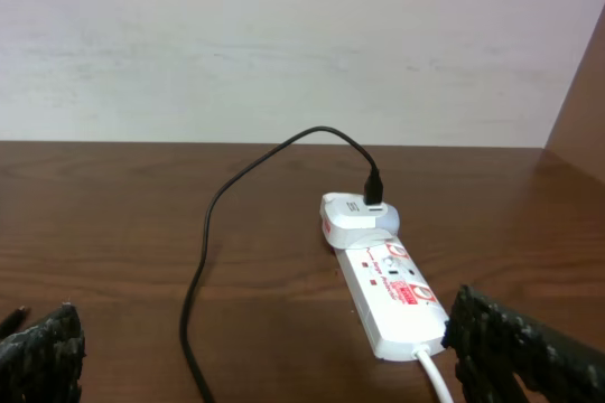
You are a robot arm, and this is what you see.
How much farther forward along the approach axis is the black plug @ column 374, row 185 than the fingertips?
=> 24.3 centimeters
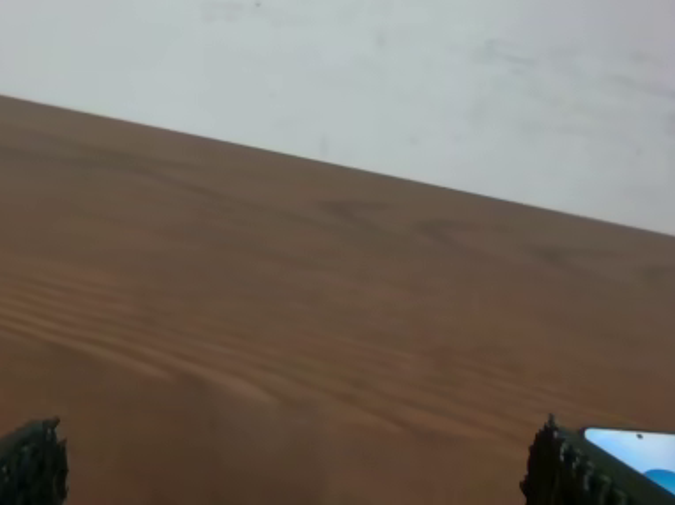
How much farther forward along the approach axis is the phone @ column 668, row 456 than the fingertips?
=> 17.1 centimeters
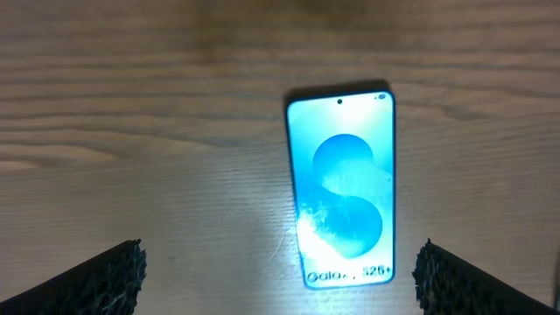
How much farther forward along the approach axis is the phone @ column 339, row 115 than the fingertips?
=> 11.8 centimeters
